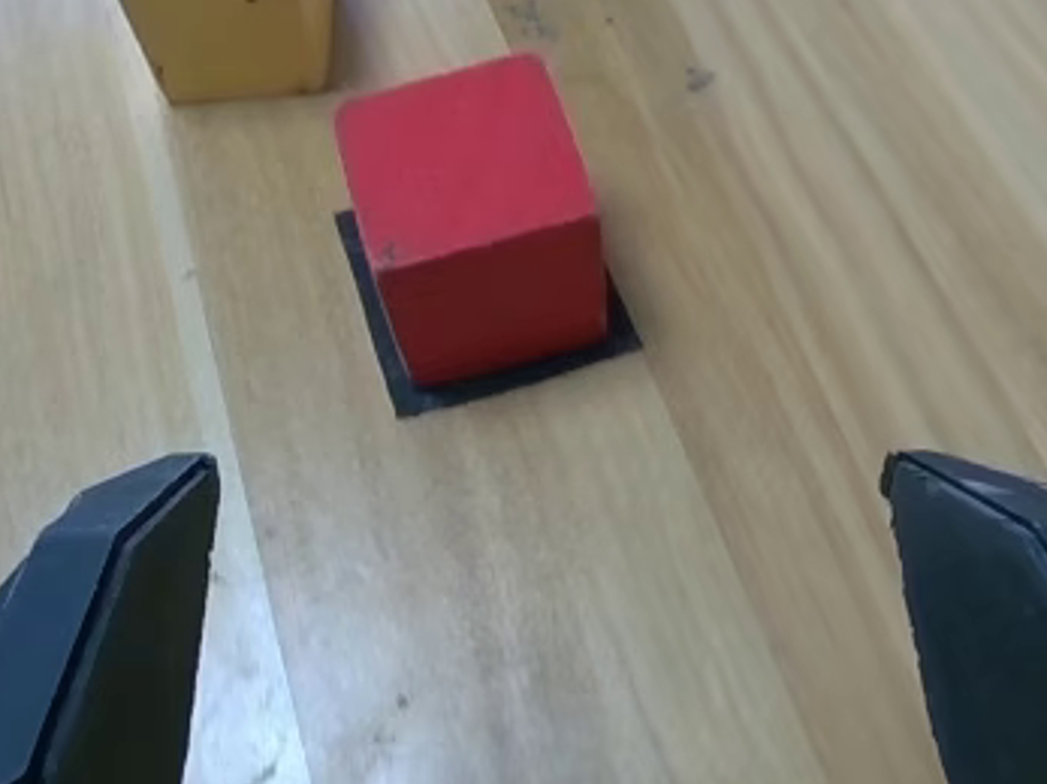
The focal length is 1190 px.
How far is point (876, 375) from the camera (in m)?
0.223
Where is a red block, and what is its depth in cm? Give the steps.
Position in the image: (475, 197)
Endpoints: (438, 75), (518, 363)
Span in pixels = sqrt((518 - 438)^2 + (363 - 75)^2) = 299 px
Actual span ≈ 5.6 cm
Distance = focal length * actual span / span in pixels = 1190 * 5.6 / 299 = 22.3 cm
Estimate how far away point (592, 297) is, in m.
0.223
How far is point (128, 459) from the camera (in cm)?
23.8
